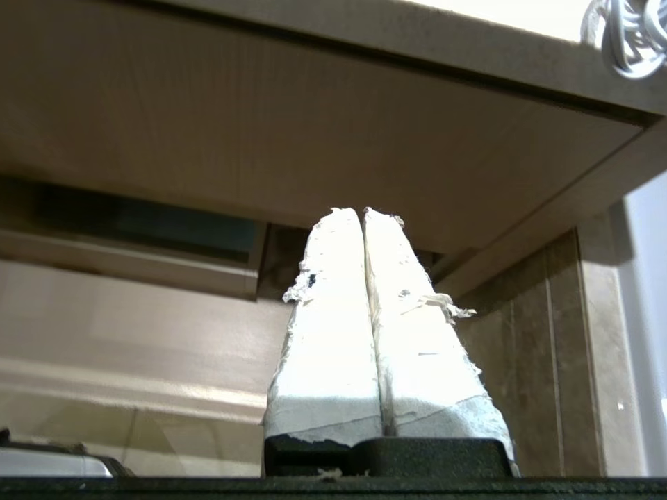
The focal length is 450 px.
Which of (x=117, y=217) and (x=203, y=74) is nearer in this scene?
(x=203, y=74)

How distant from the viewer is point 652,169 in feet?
1.310

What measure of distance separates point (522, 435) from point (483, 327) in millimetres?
176

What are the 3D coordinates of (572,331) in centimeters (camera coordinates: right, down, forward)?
(26.9, 9.2, 50.7)

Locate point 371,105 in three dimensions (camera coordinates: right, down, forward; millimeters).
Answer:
(30, -114, 352)

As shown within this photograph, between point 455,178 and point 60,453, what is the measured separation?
25.69 inches

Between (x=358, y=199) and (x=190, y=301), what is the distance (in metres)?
0.359

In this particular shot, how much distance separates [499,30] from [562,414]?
0.426 metres

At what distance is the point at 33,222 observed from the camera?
0.692m

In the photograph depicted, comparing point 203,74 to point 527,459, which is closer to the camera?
point 203,74

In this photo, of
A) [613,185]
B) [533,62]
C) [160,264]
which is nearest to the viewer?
[533,62]

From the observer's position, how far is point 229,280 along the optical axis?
655 millimetres

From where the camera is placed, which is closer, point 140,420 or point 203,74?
point 203,74

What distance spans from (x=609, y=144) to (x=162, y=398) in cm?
63.3

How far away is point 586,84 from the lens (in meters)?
0.291

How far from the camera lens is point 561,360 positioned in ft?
1.697

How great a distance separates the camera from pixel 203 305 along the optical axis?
708 millimetres

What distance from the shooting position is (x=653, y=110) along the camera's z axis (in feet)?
1.003

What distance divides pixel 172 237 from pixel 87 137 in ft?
1.069

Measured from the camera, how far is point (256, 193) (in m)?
0.509

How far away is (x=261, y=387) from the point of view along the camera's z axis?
688mm

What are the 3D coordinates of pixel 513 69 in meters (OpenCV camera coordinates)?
(0.113, -0.114, 0.285)

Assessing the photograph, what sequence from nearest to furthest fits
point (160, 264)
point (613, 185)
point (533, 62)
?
point (533, 62) < point (613, 185) < point (160, 264)
